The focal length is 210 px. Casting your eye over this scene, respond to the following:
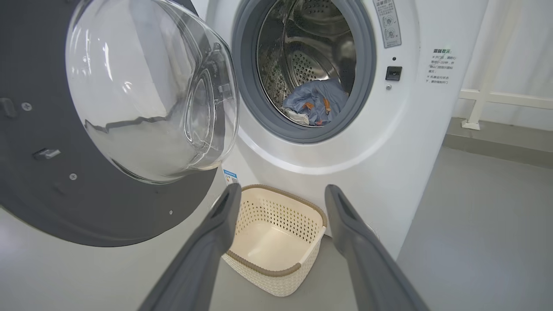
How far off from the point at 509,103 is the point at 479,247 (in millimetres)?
609

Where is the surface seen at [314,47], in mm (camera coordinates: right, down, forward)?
(118, -330, 647)

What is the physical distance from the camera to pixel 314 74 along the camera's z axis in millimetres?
686

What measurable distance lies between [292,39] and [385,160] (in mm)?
487

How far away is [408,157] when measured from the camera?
1.144ft

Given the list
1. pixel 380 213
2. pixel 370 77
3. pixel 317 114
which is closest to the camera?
pixel 370 77

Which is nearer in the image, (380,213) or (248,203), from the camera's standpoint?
(380,213)

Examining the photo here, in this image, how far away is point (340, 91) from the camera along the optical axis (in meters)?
0.529

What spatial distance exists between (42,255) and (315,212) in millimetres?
801

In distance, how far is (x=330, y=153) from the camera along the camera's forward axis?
0.451 meters

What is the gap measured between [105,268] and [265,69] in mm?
678

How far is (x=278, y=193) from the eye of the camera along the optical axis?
22.56 inches

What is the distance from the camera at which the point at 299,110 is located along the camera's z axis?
54.9 centimetres

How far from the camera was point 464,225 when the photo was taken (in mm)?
565

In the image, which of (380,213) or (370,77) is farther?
(380,213)

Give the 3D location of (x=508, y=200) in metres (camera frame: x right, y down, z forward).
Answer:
(0.718, 0.141, 0.619)

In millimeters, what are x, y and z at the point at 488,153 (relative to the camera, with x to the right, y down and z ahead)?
(806, -2, 771)

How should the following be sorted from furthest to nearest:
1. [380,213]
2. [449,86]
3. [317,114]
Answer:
[317,114]
[380,213]
[449,86]

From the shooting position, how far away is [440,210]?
612 millimetres

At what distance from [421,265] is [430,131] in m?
0.360

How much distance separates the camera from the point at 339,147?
0.433 meters

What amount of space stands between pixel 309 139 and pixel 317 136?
2.2cm

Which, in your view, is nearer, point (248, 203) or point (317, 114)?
point (317, 114)
